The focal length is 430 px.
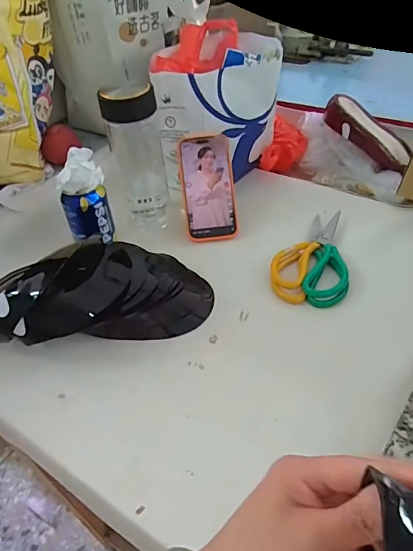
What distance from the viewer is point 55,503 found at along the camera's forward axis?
3.564 ft

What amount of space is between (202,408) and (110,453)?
107 mm

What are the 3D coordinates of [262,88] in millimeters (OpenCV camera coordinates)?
(91, -304, 698)

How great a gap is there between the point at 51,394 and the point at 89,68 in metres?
0.561

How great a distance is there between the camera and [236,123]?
0.708 m

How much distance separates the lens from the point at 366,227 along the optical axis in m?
0.680

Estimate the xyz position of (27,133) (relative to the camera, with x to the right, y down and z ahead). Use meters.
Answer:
(-0.285, -0.226, 0.685)

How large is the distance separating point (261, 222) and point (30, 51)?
1.471 ft

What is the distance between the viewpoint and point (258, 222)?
0.703m

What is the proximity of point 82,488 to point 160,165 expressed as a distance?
18.19 inches

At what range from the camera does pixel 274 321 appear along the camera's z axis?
56.0 centimetres

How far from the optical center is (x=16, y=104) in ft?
2.148

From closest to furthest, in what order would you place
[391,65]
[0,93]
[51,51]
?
[0,93] < [51,51] < [391,65]

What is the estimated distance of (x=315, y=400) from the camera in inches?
18.74

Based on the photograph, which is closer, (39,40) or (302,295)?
(302,295)

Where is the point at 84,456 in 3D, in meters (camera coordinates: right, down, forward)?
(-0.126, 0.186, 0.443)

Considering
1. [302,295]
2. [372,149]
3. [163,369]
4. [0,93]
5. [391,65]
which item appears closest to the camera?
[163,369]

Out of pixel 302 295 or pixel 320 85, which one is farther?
pixel 320 85

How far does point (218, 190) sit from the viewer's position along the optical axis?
0.681m

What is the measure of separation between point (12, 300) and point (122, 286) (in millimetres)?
125

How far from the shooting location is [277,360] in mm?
520

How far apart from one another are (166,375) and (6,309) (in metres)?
0.199

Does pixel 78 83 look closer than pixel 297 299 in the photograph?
No
